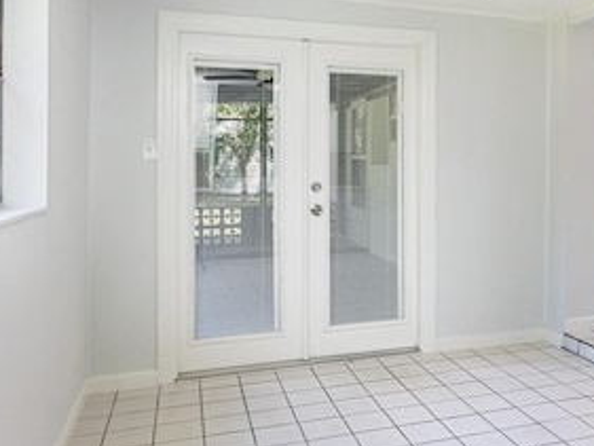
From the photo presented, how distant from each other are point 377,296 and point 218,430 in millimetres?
1424

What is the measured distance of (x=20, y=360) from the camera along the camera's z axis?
228 centimetres

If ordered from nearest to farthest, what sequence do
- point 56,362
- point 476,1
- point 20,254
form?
point 20,254
point 56,362
point 476,1

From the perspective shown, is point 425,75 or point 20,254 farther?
point 425,75

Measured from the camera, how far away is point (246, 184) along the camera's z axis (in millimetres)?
3942

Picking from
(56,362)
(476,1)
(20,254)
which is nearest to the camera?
(20,254)

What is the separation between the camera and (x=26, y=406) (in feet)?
7.85

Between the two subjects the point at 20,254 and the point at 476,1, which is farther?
the point at 476,1

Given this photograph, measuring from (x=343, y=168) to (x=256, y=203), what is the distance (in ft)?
1.92

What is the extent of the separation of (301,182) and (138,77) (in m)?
1.11

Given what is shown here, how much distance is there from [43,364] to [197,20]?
6.67 ft

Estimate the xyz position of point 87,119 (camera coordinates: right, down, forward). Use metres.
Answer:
(-1.09, -0.58, 3.60)

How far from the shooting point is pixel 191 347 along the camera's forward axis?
3933 mm

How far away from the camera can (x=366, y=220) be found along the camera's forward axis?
409 cm

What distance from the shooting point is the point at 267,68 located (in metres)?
3.87

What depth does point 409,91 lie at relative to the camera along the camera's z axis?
4010 millimetres

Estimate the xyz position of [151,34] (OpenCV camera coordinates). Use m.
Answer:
(-0.80, -1.08, 3.68)

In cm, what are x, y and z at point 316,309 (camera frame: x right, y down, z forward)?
(15, 54, 406)

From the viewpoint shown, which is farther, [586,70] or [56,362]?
[586,70]

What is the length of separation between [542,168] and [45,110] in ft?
10.2

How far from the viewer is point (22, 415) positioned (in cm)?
233

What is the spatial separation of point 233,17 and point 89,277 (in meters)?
1.67

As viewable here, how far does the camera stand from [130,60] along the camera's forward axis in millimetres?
3667
